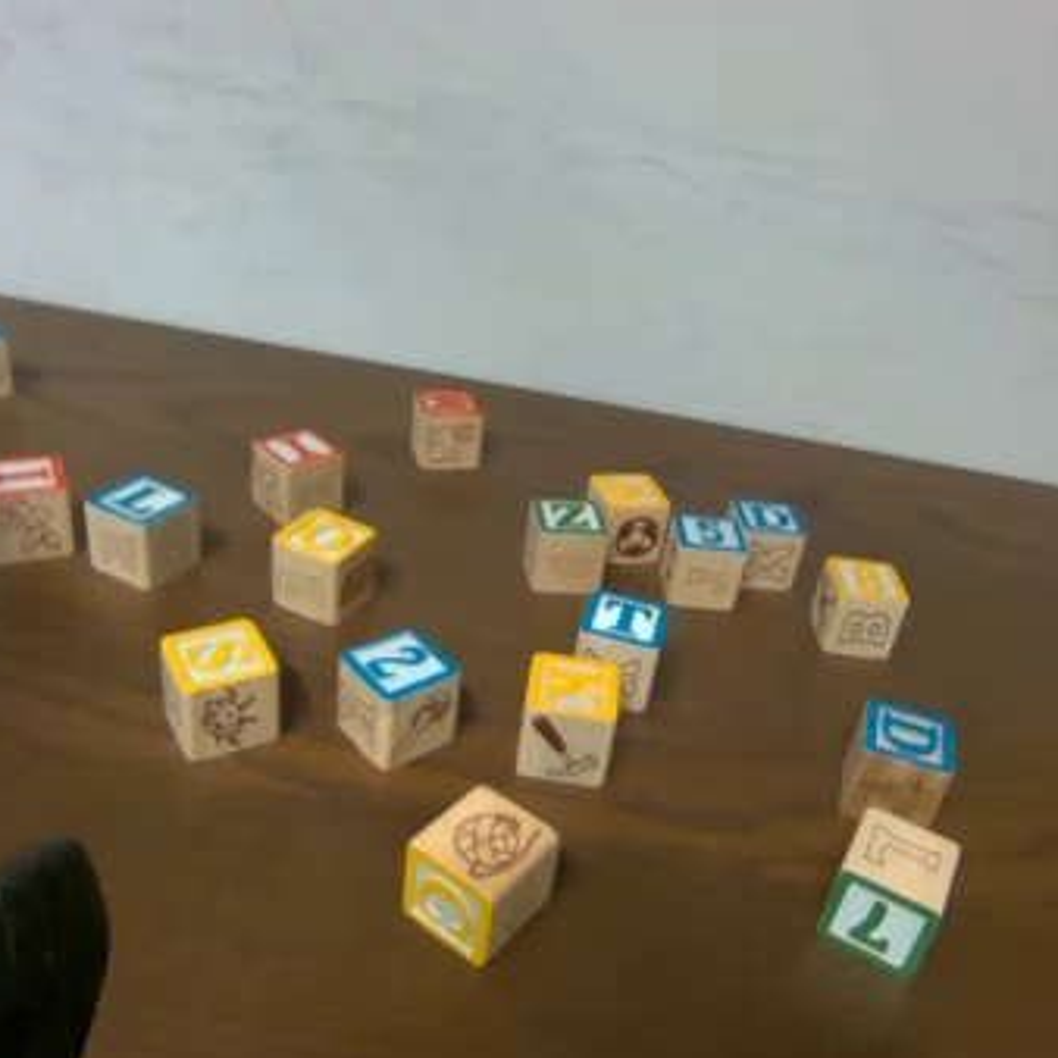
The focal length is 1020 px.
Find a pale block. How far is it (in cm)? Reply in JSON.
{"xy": [217, 662], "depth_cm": 31.8}
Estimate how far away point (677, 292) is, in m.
0.585
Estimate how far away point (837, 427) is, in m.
0.621
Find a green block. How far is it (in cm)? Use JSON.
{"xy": [878, 924], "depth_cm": 29.3}
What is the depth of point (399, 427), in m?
0.550
